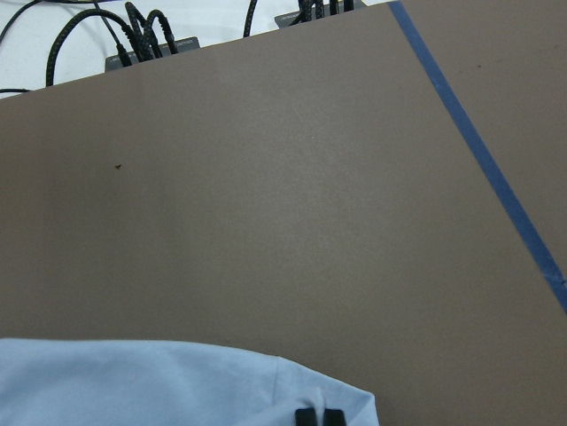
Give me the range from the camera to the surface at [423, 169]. 9.7in
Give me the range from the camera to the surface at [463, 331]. 8.2in
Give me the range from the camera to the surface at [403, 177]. 9.6in
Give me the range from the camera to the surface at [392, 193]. 9.5in
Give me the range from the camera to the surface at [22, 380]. 7.9in
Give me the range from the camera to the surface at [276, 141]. 10.1in
